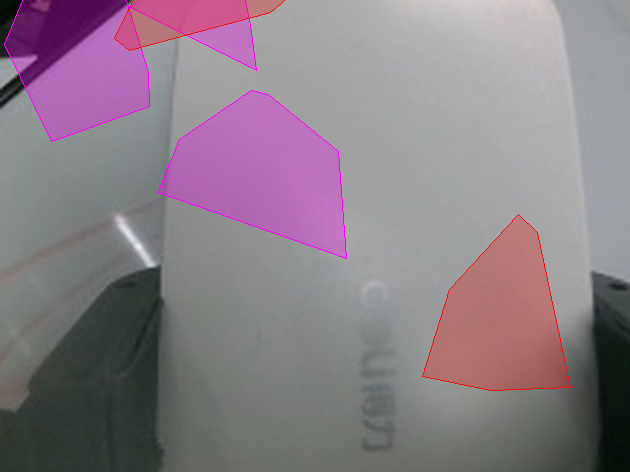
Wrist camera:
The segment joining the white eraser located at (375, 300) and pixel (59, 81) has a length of 8.4 centimetres.
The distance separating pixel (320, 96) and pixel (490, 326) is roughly 4.0 centimetres.
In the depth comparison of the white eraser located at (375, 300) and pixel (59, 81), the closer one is the white eraser located at (375, 300).
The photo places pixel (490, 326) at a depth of 8.3 centimetres.
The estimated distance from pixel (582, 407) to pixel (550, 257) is 2.0 centimetres.
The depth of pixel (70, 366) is 7.1 centimetres.
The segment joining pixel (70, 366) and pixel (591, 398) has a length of 6.6 centimetres.
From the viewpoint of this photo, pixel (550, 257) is 8.5 centimetres away.
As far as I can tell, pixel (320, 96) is 9.2 centimetres from the camera.
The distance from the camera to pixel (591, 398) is 8.2 centimetres.
